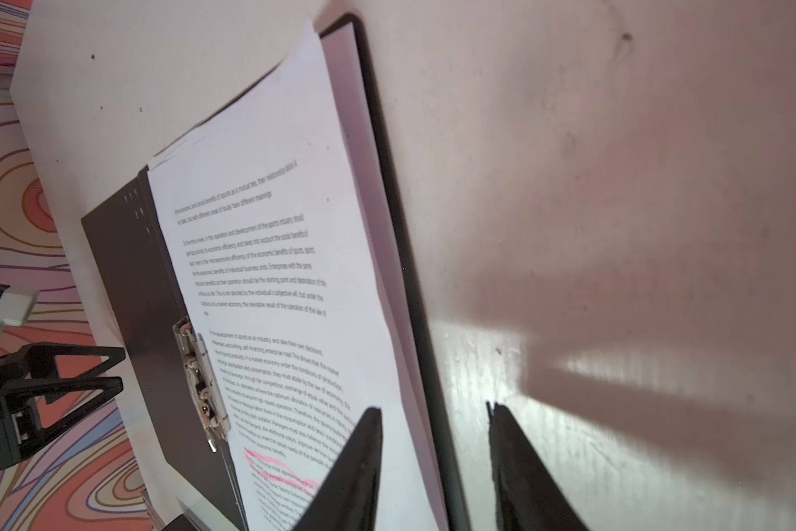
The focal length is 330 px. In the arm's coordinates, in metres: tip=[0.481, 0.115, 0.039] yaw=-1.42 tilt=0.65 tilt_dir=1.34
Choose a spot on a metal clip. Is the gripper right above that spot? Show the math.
Metal clip: pixel (198, 369)
Spot straight below the gripper: (469, 378)
Offset right in the image ≈ -0.226 m
Offset up in the image ≈ -0.079 m, ignoring height (the point only appears above the landing spot because of the viewpoint)
Image right, in the arm's axes = (cos(yaw), sin(yaw)) = (cos(-1.42), sin(-1.42)) = (0.150, -0.989)
Image up, in the arm's axes = (-sin(yaw), cos(yaw)) = (0.989, 0.150)
Move = offset right × image right + offset up × image up = -0.226 × (0.150, -0.989) + (-0.079) × (0.989, 0.150) = (-0.112, 0.212) m
Target = tip + move = (0.481, 0.115) + (-0.112, 0.212) = (0.369, 0.327) m
Length of the move = √((-0.112)² + 0.212²) = 0.240 m
Lined up (within 0.02 m)? 0.240 ≥ 0.02, so no
